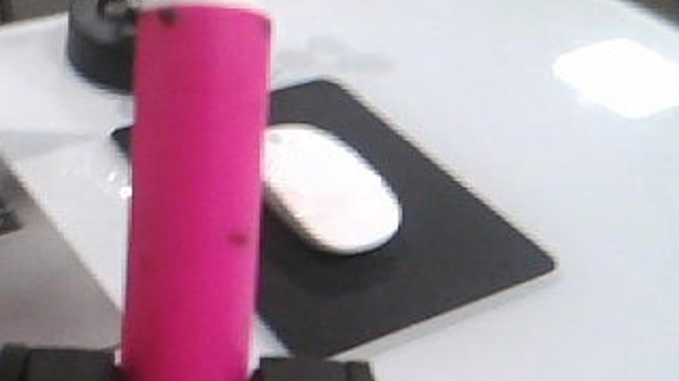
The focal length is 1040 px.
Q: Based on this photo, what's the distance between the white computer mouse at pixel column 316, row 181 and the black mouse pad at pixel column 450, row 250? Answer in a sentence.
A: The Euclidean distance from the white computer mouse at pixel column 316, row 181 to the black mouse pad at pixel column 450, row 250 measures 7.8 centimetres.
